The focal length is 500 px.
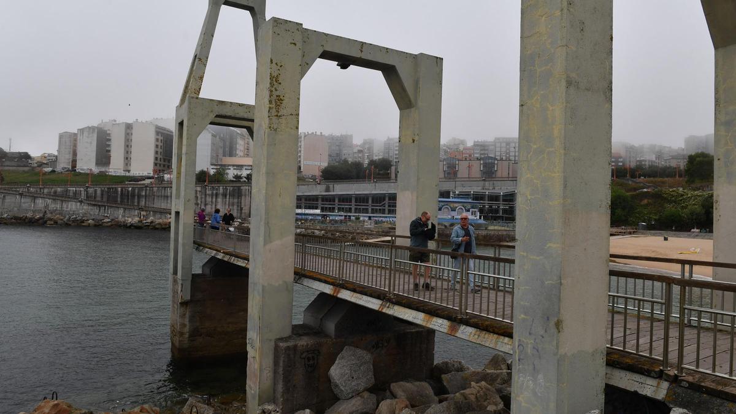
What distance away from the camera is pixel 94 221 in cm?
7662

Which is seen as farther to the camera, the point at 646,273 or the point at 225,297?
the point at 225,297

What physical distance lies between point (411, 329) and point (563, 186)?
7.35 meters

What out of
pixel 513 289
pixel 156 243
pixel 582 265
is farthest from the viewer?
pixel 156 243

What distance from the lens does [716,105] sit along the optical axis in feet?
27.8

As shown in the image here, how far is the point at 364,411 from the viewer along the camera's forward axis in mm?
9844

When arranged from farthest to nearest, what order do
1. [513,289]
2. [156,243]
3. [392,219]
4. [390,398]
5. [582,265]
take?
[392,219] → [156,243] → [390,398] → [513,289] → [582,265]

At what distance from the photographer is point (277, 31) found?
1009 cm

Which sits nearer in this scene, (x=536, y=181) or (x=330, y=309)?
(x=536, y=181)

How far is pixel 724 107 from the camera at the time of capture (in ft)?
27.5

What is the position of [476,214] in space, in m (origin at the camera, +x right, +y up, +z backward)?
(14.46, -1.07, -66.81)

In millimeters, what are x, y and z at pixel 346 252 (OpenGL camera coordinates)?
(-450, -965, -10633)

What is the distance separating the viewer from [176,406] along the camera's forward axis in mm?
13719

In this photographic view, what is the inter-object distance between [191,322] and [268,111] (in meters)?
10.9

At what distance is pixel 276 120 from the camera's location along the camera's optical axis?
10172 mm

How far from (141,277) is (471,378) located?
26026mm

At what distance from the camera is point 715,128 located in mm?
8461

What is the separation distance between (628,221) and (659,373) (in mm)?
75094

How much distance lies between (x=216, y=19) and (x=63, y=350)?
14165 mm

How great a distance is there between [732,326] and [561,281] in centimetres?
160

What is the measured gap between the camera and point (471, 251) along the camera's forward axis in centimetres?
989

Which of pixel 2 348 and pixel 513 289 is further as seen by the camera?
pixel 2 348

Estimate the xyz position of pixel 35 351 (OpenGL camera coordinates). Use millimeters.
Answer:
(-11477, -4993, -17250)
